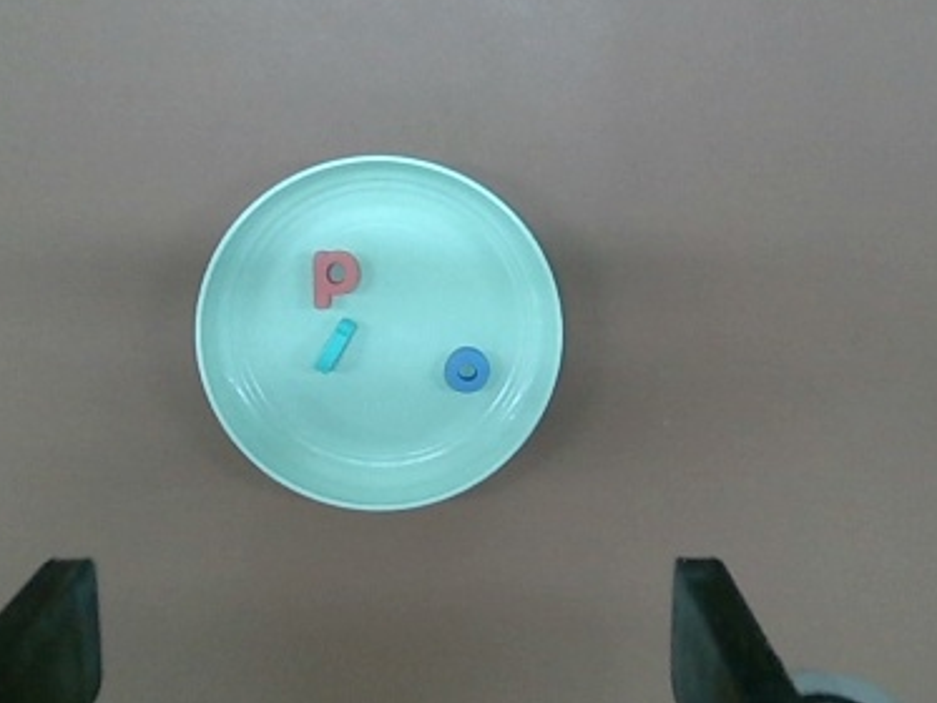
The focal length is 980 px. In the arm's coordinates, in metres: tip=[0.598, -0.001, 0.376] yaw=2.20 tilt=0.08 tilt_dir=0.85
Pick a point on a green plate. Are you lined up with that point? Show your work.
Green plate: pixel (393, 440)
Going straight down, the gripper lands at: (419, 212)
Gap right in the image: about -0.018 m
Gap up in the image: about -0.130 m
Image right, in the arm's axes = (cos(yaw), sin(yaw)) = (cos(2.20), sin(2.20)) = (-0.589, 0.808)
Image up, in the arm's axes = (-sin(yaw), cos(yaw)) = (-0.808, -0.589)
Move = gap right * image right + gap up * image up = -0.018 * (-0.589, 0.808) + (-0.130) * (-0.808, -0.589) = (0.116, 0.062) m
Goal = tip + move = (0.598, -0.001) + (0.116, 0.062) = (0.714, 0.061) m
Length of the move = sqrt(0.116^2 + 0.062^2) = 0.132 m
Lined up (within 0.02 m)? 0.132 >= 0.02, so no
